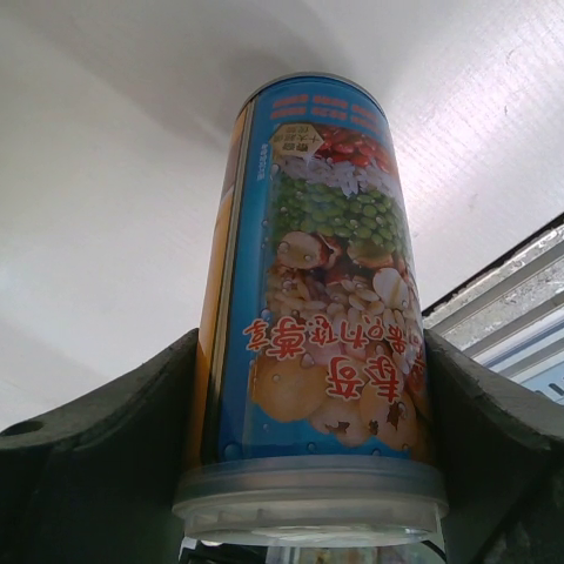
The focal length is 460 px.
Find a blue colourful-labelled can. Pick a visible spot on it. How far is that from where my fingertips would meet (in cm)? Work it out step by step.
Where the fingertips would meet: at (311, 340), depth ~ 14.9 cm
Blue colourful-labelled can: at (310, 375), depth ~ 9.8 cm
Ahead = object depth - fingertip depth = 9.8 - 14.9 = -5.1 cm
Right of the fingertips ~ 0.1 cm
Down from the fingertips ~ 0.1 cm
Distance = sqrt(ahead**2 + right**2 + down**2) = sqrt((-5.1)**2 + 0.1**2 + 0.1**2) = 5.1 cm
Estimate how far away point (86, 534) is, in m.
0.069
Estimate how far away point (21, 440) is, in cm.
6.3
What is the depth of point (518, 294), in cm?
25.7
